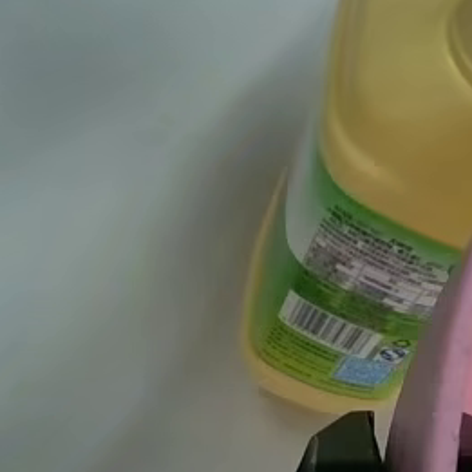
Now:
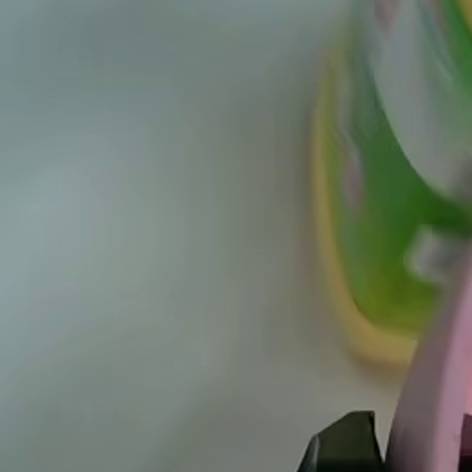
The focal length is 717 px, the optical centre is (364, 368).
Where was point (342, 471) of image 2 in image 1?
on the gripper
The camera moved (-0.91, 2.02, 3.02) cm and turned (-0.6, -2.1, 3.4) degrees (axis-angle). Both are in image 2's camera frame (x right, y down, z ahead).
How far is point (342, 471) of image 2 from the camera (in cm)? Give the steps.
Same point in image 1: it moves with the camera, so can't triangulate
Depth by eye ≈ 6.9 cm
